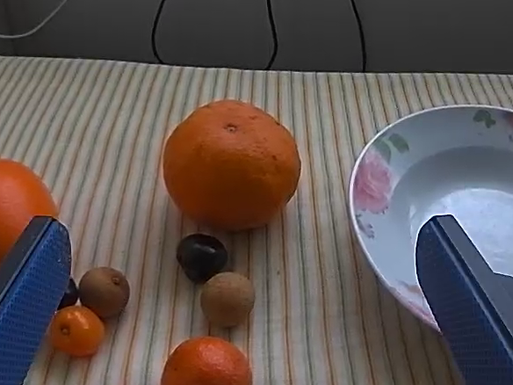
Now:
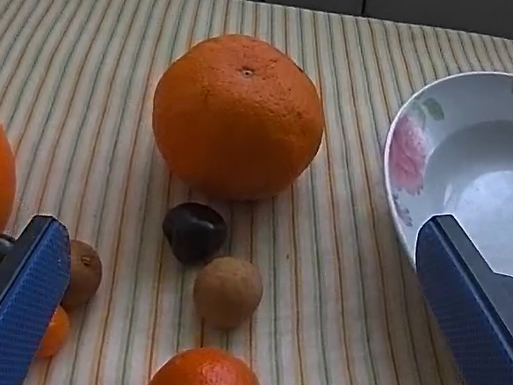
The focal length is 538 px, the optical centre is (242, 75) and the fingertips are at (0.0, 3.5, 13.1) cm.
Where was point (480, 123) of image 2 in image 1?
[444, 151]
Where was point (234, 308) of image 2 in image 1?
[232, 310]
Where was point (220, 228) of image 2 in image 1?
[220, 251]
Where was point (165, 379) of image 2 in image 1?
[174, 359]
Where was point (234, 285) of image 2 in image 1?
[230, 292]
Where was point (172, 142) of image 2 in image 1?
[178, 189]
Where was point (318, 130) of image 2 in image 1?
[294, 169]
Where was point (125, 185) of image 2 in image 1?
[147, 226]
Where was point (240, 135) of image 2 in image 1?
[227, 178]
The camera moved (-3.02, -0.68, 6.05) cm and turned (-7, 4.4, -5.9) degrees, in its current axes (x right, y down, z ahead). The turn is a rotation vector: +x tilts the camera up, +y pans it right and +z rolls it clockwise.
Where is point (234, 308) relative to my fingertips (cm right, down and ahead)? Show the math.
Same point in image 1: (232, 310)
Lens distortion: noticeable, but triangulation still works here
Corrected for the turn = (232, 310) rotated by (7, -4.4, 5.9) degrees = (172, 232)
Shift in y = 232 - 308 = -76 px
Pixels from centre = 232 - 75 = 157 px
Depth = (focal length · move down - pixels from centre · move ahead) / shift = (538 · (-0.68) - 157 · 6.05) / (-76) = (-365.84 - 949.85) / (-76) = -1315.69 / (-76) = 17.3 cm
Right of the camera ≈ -0.3 cm
Down from the camera ≈ 8.0 cm
From the fingertips = (right, down, depth) - fingertips = (-0.3, 8.0, 17.3) - (0.0, 3.5, 13.1) = (-0.3, 4.5, 4.2) cm
Between the fingers? no
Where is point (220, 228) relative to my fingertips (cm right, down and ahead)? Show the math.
Same point in image 1: (220, 251)
Lens distortion: small
Corrected for the turn = (220, 251) rotated by (7, -4.4, 5.9) degrees = (165, 177)
Shift in x = 165 - 220 = -55 px
Pixels from centre = 165 - 242 = -77 px
Depth = (focal length · move right - pixels from centre · move ahead) / shift = (538 · (-3.02) - (-77) · 6.05) / (-55) = (-1624.76 - (-465.85)) / (-55) = -1158.91 / (-55) = 21.1 cm
Right of the camera ≈ -0.9 cm
Down from the camera ≈ 6.2 cm
From the fingertips = (right, down, depth) - fingertips = (-0.9, 6.2, 21.1) - (0.0, 3.5, 13.1) = (-0.9, 2.7, 8.0) cm
Between the fingers? no
